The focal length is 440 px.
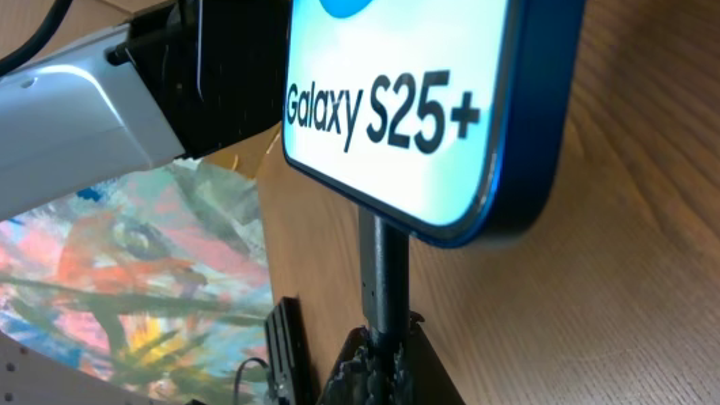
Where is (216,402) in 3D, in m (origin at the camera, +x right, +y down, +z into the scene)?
(-0.464, 0.651, 1.443)

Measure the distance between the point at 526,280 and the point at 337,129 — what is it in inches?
11.46

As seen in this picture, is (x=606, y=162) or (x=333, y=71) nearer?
(x=333, y=71)

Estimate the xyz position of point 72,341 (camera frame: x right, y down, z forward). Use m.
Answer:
(-0.710, 0.345, 1.106)

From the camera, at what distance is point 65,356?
113.9 centimetres

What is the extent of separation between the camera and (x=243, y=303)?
3.789ft

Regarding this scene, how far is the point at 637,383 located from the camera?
247 millimetres

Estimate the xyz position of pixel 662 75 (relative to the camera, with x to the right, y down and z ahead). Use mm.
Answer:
(200, -84, 283)

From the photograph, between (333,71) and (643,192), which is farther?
(643,192)

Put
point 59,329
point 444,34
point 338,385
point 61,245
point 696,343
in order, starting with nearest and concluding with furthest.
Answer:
1. point 444,34
2. point 338,385
3. point 696,343
4. point 61,245
5. point 59,329

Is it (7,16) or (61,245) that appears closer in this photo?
(7,16)

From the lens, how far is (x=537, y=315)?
0.31m

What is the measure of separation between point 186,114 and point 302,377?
40.2 centimetres

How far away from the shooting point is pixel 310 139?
85mm

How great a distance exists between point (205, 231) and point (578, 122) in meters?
0.83

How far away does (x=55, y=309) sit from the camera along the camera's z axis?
40.15 inches

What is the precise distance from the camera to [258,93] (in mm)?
194

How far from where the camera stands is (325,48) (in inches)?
3.07

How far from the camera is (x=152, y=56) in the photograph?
177 millimetres

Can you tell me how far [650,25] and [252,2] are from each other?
279 millimetres

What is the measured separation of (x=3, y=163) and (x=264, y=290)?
3.241 feet

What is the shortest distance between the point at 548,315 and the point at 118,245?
90.3 centimetres

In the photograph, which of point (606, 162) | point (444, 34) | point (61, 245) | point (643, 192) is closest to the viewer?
point (444, 34)
